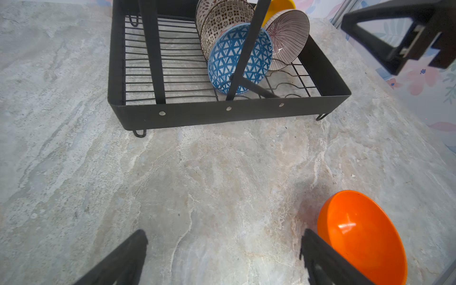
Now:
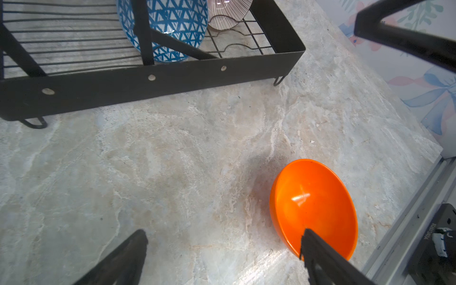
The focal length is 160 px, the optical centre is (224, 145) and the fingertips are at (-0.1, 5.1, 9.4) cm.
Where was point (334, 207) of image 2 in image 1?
[381, 241]
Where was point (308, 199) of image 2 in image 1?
[354, 229]
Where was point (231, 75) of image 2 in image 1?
[286, 110]
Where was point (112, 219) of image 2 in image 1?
[186, 216]
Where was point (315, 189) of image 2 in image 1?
[362, 221]
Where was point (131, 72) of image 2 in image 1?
[217, 104]
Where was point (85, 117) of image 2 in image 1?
[170, 132]
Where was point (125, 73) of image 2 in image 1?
[213, 105]
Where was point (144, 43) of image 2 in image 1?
[234, 85]
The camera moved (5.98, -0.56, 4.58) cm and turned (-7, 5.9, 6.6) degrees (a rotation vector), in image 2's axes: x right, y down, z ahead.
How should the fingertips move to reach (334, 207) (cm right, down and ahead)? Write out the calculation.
Match in image 1: (381, 241)
Lens distortion: small
Corrected for the turn = (381, 241) rotated by (7, -5.9, -6.6) degrees = (352, 194)
Shift in x = 352 − 334 = 18 px
Pixels from centre = 352 − 224 = 128 px
Depth = (focal length × move right − pixels from centre × move ahead) ÷ shift = (160 × 5.98 − 128 × 4.58) ÷ 18 = (956.8 − 586.24) ÷ 18 = 370.56 ÷ 18 = 20.6 cm
Right of the camera ≈ 14.2 cm
Down from the camera ≈ 7.4 cm
From the fingertips = (right, down, depth) − fingertips = (14.2, 7.4, 20.6) − (-0.1, 5.1, 9.4) = (14.3, 2.3, 11.2) cm
Between the fingers? no
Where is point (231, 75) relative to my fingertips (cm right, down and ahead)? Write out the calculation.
Match in image 1: (286, 110)
Lens distortion: small
Corrected for the turn = (286, 110) rotated by (7, -5.9, -6.6) degrees = (264, 84)
Shift in x = 264 − 231 = 33 px
Pixels from centre = 264 − 224 = 40 px
Depth = (focal length × move right − pixels from centre × move ahead) ÷ shift = (160 × 5.98 − 40 × 4.58) ÷ 33 = (956.8 − 183.2) ÷ 33 = 773.6 ÷ 33 = 23.4 cm
Right of the camera ≈ 1.0 cm
Down from the camera ≈ -9.7 cm
From the fingertips = (right, down, depth) − fingertips = (1.0, -9.7, 23.4) − (-0.1, 5.1, 9.4) = (1.1, -14.8, 14.0) cm
Between the fingers? no
